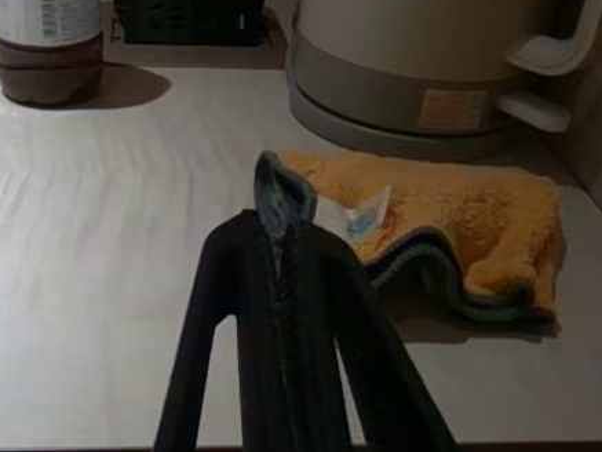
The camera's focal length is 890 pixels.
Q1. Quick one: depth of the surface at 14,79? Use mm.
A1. 527

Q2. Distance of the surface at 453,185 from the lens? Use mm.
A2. 413

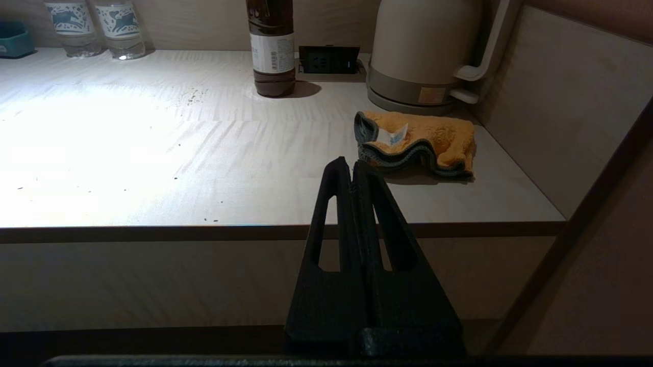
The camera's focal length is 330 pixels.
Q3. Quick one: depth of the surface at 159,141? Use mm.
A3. 408

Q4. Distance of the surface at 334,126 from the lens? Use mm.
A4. 452

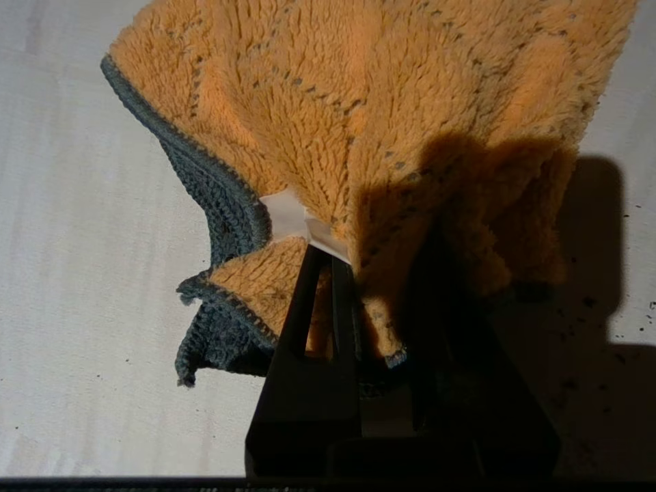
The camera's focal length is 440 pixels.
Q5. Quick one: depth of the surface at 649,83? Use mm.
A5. 132

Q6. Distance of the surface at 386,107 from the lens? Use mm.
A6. 107

